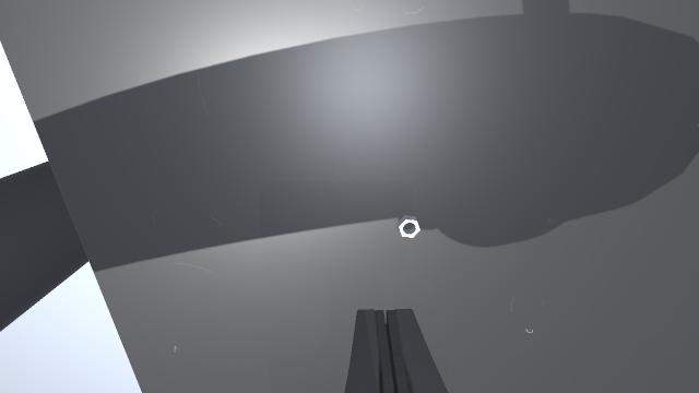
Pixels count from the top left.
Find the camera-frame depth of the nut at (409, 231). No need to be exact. Looks like 19 cm.
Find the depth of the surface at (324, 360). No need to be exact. Looks like 22 cm.
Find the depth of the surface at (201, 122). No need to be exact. Looks like 17 cm.
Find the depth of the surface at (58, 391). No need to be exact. Looks like 128 cm.
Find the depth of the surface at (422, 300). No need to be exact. Looks like 20 cm.
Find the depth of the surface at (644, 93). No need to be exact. Looks like 16 cm.
